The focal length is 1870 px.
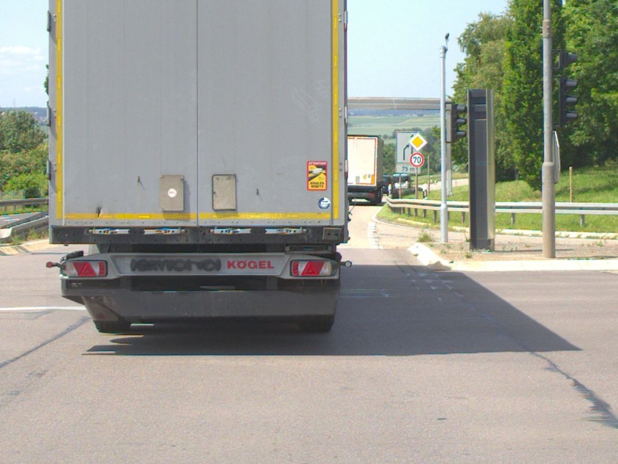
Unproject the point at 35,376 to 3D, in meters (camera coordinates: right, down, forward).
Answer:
(-2.15, 1.13, 14.70)

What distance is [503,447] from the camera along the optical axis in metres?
10.8

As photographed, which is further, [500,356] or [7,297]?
[7,297]

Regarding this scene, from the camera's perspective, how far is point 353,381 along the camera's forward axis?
48.0ft

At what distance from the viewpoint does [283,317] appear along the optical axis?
59.2ft

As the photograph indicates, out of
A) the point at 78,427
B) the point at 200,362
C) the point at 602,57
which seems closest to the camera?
the point at 78,427

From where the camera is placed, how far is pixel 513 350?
56.6 feet

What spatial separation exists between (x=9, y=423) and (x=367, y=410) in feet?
7.85

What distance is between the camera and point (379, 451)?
10.6 m

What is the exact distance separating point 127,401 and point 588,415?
3.20 meters

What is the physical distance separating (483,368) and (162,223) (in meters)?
2.91

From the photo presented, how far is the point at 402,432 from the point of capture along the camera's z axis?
451 inches

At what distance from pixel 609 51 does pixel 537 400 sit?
196 ft

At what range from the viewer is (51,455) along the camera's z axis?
10547 mm

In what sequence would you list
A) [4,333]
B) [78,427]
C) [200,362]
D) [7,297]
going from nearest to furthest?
1. [78,427]
2. [200,362]
3. [4,333]
4. [7,297]

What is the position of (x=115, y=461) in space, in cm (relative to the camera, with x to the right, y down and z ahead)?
(-105, 124, 1016)

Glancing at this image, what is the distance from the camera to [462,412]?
12.5 metres

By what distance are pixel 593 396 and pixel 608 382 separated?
42.2 inches

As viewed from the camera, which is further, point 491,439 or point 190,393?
point 190,393

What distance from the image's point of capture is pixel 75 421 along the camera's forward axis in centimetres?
1193

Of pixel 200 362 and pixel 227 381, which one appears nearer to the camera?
pixel 227 381

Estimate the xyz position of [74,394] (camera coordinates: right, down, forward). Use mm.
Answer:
(-1682, 1160, 13399)

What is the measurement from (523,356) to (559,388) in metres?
2.85
